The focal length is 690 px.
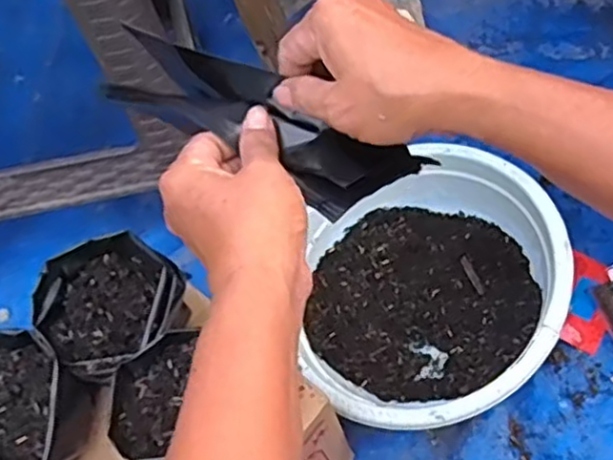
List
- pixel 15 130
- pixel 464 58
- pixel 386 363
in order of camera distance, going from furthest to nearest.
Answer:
pixel 15 130 > pixel 386 363 > pixel 464 58

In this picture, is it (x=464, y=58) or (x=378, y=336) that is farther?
(x=378, y=336)

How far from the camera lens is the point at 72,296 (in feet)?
1.950

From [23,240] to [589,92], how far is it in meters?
0.763

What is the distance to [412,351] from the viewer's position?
75.3 cm

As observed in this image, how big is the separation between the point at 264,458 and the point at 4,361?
1.244 feet

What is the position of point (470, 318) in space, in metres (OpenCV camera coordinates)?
(0.181, 0.097, 0.735)

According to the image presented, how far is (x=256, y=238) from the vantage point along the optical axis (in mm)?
326

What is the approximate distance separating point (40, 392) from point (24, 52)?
0.642 meters

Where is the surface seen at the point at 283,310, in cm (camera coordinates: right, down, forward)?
(-0.9, 3.7, 31.5)

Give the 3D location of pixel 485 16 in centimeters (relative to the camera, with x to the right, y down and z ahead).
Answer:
(26.0, -30.4, 98.2)

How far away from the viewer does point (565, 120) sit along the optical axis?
0.953ft

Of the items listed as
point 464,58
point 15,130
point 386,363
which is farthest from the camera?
point 15,130

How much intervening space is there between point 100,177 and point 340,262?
26.4cm

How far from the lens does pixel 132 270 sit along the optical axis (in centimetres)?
60.2

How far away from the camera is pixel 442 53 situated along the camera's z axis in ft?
1.054

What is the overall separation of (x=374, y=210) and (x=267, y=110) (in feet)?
1.398

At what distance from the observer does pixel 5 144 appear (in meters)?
0.981

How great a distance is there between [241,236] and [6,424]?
327mm

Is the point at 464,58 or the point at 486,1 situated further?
the point at 486,1

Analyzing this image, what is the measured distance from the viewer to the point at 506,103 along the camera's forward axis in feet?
0.985

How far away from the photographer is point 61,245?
34.98 inches
